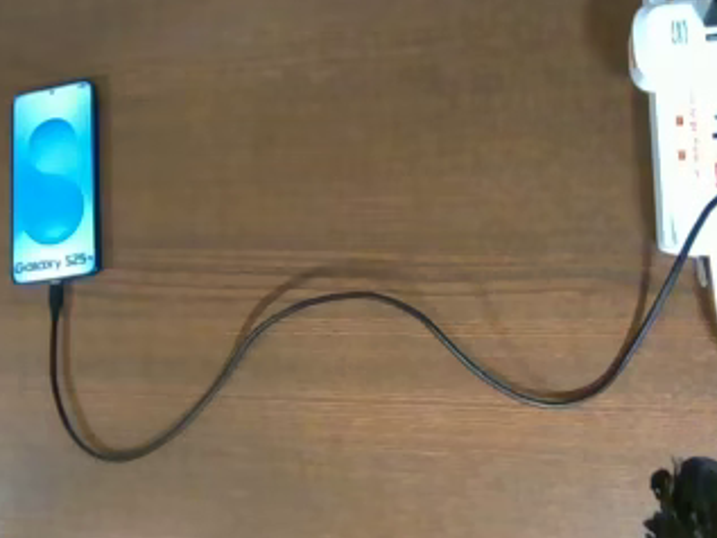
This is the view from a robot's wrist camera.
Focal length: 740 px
Input: What's the distance between the spot at [139, 471] and the strip near [706, 120]?
Output: 44.6 centimeters.
Input: Is the gap between the camera and the strip near [706, 120] smaller than 80 centimeters? (Y/N)
Output: Y.
Input: Give me the range from the camera to the spot at [139, 471].
Output: 52.4 centimeters.
